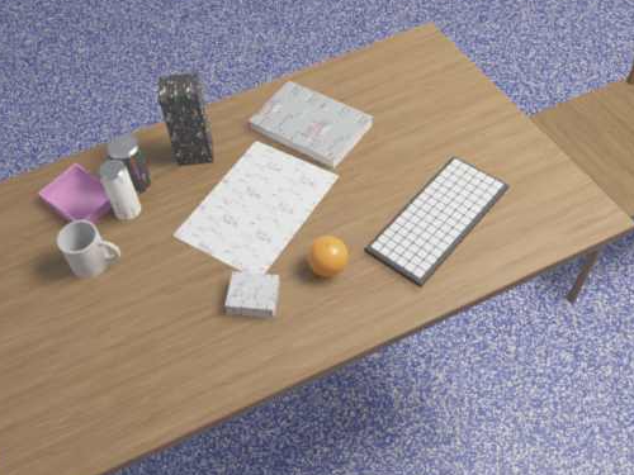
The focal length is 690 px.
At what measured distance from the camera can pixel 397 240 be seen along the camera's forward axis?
4.359 feet

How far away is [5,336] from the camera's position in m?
1.254

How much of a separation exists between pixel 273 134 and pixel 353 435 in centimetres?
98.8

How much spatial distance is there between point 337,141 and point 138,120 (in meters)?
1.623

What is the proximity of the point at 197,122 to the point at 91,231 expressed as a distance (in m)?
0.302

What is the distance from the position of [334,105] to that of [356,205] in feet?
0.889

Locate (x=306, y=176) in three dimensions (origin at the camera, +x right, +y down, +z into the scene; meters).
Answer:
(-0.023, -0.129, 1.453)

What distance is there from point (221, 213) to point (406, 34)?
68.6 centimetres

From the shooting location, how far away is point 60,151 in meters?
2.777

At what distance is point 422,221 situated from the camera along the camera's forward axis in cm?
135.3

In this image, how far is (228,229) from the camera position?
137.9 cm

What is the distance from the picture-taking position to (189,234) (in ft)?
4.512

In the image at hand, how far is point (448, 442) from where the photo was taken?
2.031 m

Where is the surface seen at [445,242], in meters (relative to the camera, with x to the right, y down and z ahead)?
(0.241, 0.009, 1.324)

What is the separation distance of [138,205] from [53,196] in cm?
20.2

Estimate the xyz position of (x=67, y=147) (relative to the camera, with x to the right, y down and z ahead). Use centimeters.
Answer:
(-102.6, -37.2, 278.8)

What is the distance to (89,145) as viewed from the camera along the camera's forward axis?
9.159ft

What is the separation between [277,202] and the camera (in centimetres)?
141.6
